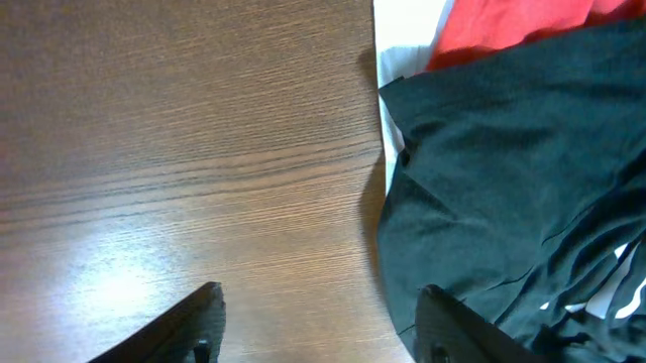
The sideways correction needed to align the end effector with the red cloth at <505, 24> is ten centimetres to the right.
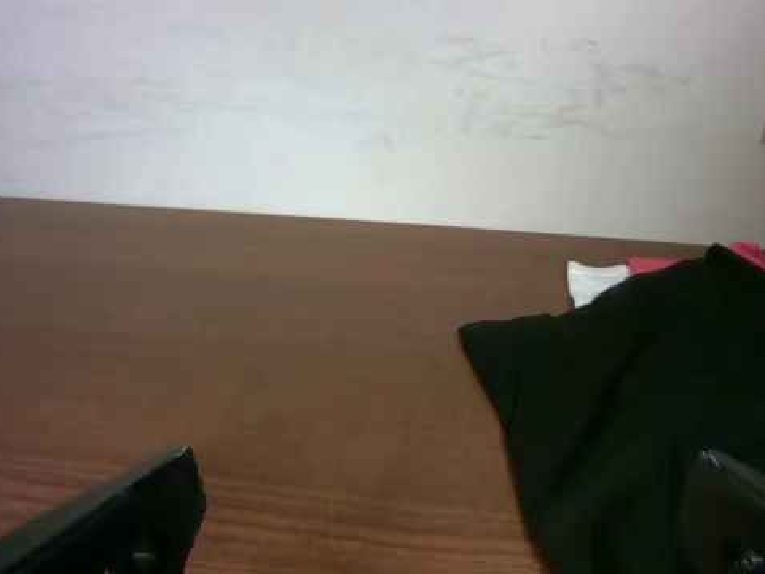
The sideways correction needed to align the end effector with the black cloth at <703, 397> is eighteen centimetres to the right.
